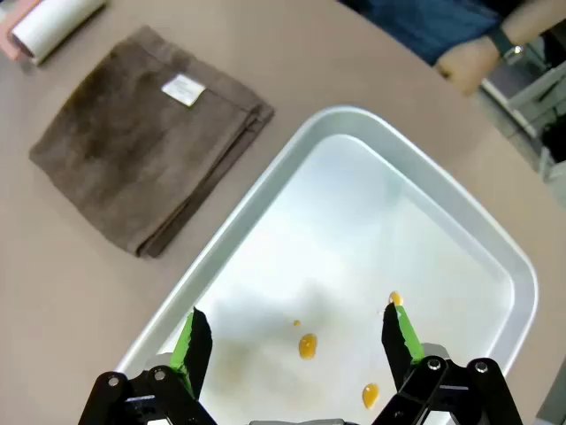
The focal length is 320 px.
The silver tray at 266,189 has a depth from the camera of 23.8 centimeters.
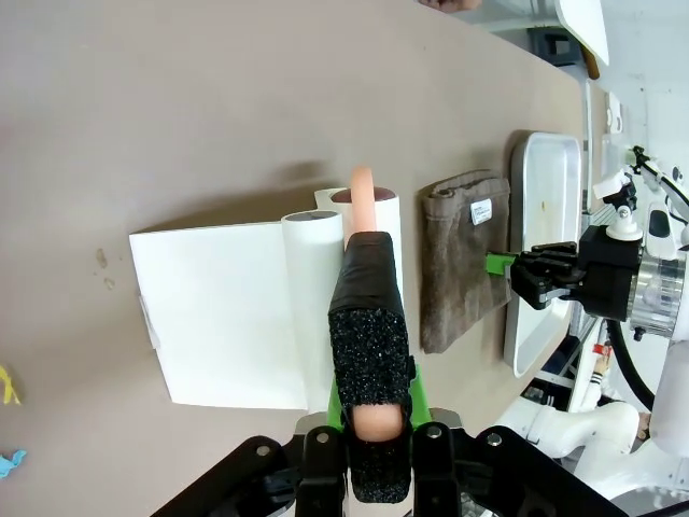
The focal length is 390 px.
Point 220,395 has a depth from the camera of 20.4 centimeters.
